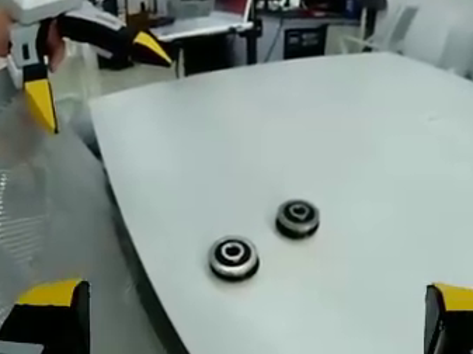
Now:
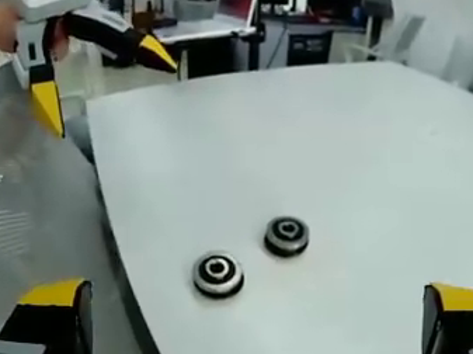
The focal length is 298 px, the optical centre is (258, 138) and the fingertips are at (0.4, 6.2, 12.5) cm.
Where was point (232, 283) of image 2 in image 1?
[248, 266]
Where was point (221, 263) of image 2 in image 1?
[236, 247]
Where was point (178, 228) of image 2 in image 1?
[190, 216]
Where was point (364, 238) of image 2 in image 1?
[371, 219]
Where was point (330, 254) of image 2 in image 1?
[339, 237]
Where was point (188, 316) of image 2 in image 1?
[206, 300]
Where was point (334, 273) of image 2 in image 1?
[343, 255]
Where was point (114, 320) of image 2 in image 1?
[128, 313]
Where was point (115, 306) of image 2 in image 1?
[130, 300]
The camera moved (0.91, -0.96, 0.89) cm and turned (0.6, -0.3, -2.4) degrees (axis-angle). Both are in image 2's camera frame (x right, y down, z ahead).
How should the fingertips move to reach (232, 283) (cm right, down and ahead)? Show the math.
Match in image 1: (248, 266)
Lens distortion: too large to triangulate
Depth ~ 22.2 cm
Right of the camera ~ -2.1 cm
Down from the camera ~ 11.8 cm
From the fingertips = (right, down, depth) - fingertips = (-2.1, 11.8, 22.2) - (0.4, 6.2, 12.5) = (-2.5, 5.6, 9.7) cm
Between the fingers? no
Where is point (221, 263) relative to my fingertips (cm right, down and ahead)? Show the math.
Match in image 1: (236, 247)
Lens distortion: too large to triangulate
Depth ~ 23.5 cm
Right of the camera ~ -3.1 cm
Down from the camera ~ 10.5 cm
From the fingertips = (right, down, depth) - fingertips = (-3.1, 10.5, 23.5) - (0.4, 6.2, 12.5) = (-3.5, 4.3, 11.0) cm
Between the fingers? no
